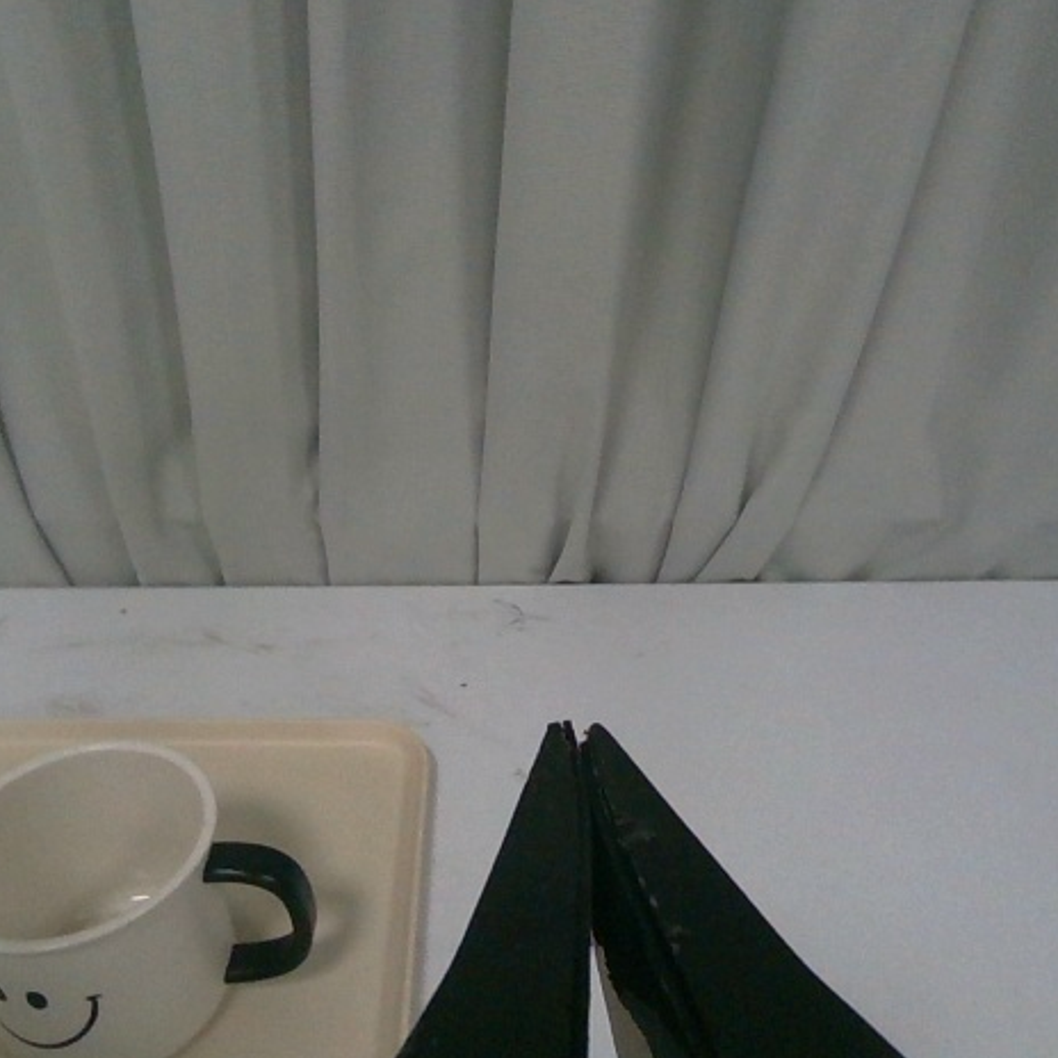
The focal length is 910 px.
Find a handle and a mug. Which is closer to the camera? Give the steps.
Handle: pixel (233, 863), depth ≈ 32.2 cm
Mug: pixel (71, 879), depth ≈ 37.3 cm
Depths: 32.2 < 37.3
Closer to the camera: handle
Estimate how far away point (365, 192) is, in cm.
45.5
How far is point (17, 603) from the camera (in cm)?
61.7
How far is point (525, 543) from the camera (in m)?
0.60
